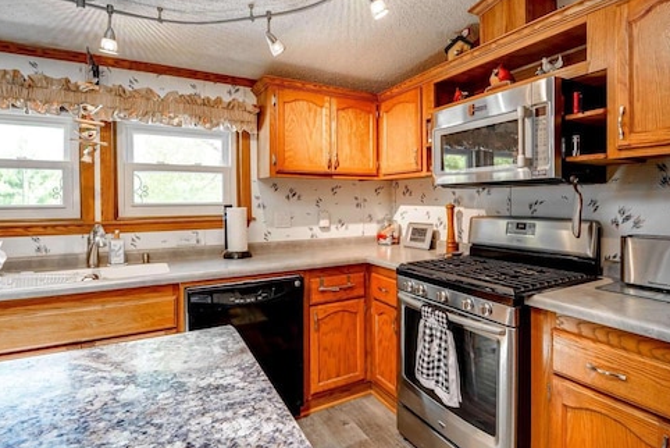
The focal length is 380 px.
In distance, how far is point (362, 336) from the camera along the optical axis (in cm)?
260

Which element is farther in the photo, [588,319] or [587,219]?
[587,219]

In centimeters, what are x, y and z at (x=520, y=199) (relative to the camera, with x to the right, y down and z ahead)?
(111, -15, 216)

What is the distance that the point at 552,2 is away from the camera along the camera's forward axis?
178cm

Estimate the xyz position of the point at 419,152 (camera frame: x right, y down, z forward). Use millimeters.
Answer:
(578, -490, 2510)

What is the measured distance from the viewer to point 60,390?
0.86 meters

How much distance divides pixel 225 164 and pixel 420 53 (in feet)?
5.34

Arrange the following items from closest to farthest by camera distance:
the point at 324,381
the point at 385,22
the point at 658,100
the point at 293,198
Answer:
1. the point at 658,100
2. the point at 385,22
3. the point at 324,381
4. the point at 293,198

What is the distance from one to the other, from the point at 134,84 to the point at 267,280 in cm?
161

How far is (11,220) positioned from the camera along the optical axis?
242 cm

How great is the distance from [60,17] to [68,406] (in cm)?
212

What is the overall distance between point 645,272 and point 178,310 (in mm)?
2221

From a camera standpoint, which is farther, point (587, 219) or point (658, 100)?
point (587, 219)

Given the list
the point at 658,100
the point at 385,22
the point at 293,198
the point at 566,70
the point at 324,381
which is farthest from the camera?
the point at 293,198

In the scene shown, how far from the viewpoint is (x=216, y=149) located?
2.91 m

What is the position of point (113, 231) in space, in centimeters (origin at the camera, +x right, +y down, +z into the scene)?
(-141, 4, 261)

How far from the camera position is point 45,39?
233 centimetres

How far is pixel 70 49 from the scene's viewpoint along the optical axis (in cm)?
246

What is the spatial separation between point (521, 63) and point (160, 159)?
7.90ft

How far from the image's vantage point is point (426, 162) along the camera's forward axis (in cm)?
247

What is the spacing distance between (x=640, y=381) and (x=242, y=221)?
2262 millimetres

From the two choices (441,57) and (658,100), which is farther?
(441,57)

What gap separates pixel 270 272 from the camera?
7.62 feet
